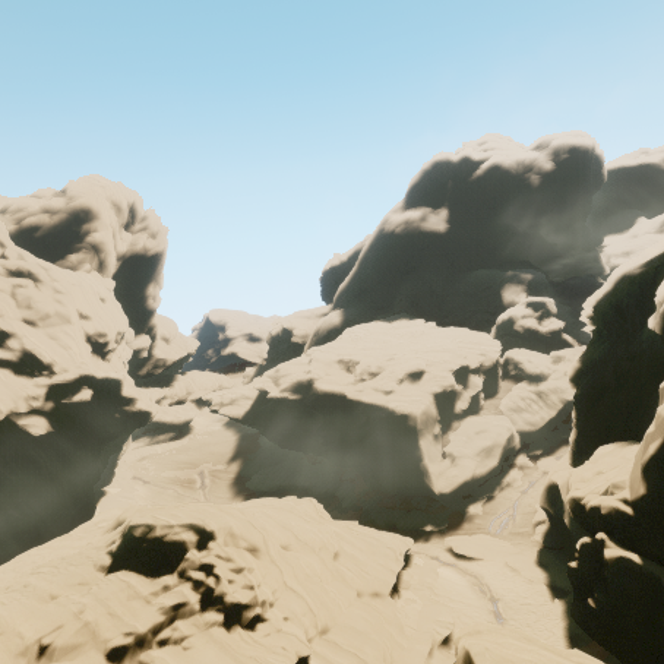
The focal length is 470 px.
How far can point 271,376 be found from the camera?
192 ft

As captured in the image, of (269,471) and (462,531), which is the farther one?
(269,471)

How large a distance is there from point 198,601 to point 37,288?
51.5 m

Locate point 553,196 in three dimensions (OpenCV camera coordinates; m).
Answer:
(37.91, -22.78, 78.94)

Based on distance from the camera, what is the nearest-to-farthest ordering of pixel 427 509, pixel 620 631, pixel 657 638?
pixel 657 638, pixel 620 631, pixel 427 509

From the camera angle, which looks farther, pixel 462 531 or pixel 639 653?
pixel 462 531

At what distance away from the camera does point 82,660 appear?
15645mm

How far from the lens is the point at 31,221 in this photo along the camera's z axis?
73.7m

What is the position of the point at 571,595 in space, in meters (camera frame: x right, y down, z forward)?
(14.81, 16.34, 27.16)

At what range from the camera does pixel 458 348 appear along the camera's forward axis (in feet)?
178

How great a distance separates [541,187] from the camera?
79515mm

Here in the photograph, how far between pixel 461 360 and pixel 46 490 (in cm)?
4505

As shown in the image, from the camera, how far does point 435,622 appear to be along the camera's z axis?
25682mm

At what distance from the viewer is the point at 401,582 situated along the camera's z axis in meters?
29.2

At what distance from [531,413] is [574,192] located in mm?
48306

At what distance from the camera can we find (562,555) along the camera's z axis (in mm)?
31594

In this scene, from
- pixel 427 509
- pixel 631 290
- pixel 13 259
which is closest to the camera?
pixel 631 290

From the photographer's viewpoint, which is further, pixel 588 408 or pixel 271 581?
pixel 588 408

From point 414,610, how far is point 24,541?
37141 mm

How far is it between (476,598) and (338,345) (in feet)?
121

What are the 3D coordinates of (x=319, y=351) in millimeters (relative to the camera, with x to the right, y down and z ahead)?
(-1380, 2681, 59445)

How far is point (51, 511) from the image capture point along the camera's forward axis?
46993 mm

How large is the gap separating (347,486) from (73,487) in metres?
28.5
